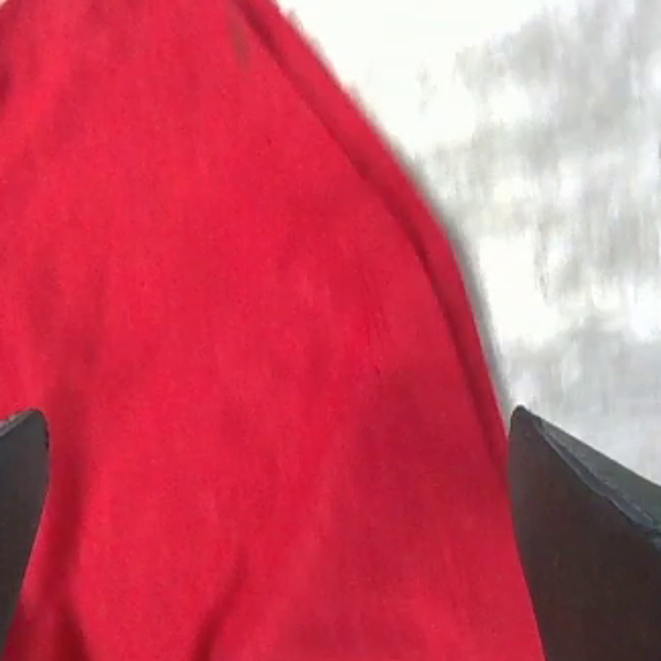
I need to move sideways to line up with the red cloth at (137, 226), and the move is 2 inches to the left.
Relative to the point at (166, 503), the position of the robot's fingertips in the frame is higher.
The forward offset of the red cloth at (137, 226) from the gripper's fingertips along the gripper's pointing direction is 5 inches.
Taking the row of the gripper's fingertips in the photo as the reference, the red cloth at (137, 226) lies above it.
